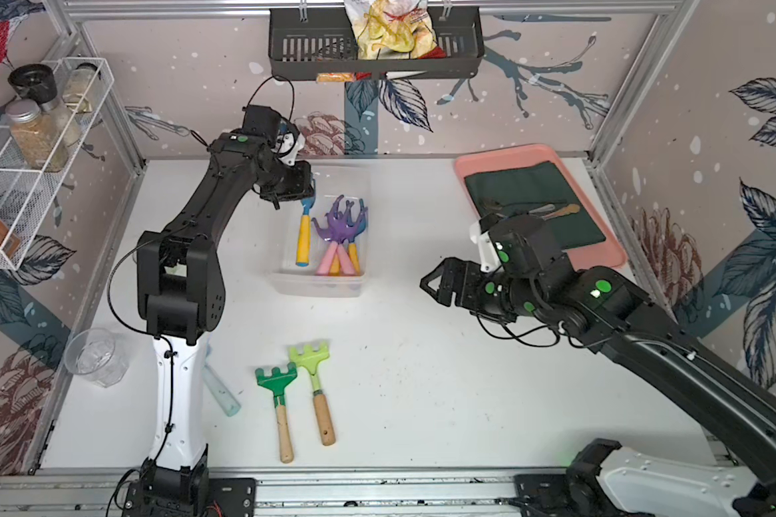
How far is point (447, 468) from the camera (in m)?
0.78
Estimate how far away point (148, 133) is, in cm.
122.2
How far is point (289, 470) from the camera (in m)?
0.79
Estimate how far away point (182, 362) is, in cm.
61.0
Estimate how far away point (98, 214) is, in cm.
114.3
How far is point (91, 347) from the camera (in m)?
0.88
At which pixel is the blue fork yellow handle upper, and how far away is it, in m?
(355, 231), 1.049 m
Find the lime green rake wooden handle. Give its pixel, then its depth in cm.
(311, 358), 90.3 cm
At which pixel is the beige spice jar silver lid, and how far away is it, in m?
(40, 133), 0.730 m
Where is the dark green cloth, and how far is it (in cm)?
(538, 192), 115.1 cm
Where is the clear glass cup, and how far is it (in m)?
(97, 354), 0.895 m
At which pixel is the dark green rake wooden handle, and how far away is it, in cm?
(277, 382), 86.9 cm
